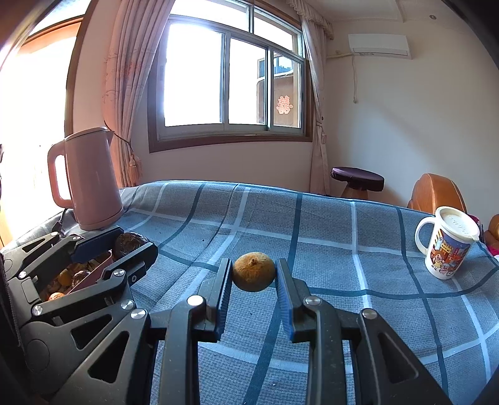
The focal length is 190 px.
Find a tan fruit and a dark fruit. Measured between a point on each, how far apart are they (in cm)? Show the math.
Tan fruit: at (254, 272), depth ≈ 10.6 cm
Dark fruit: at (129, 245), depth ≈ 13.4 cm
Offset across the image ≈ 10.2 cm
Depth offset = 13.4 − 10.6 = 2.8 cm
Total distance = √(offset across the image² + depth offset²) = √(10.2² + 2.8²) = 10.6 cm
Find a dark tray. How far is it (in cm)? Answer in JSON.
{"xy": [94, 276], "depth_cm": 15.7}
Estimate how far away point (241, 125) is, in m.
1.50
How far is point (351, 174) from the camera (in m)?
1.67
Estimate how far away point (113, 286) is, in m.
0.08
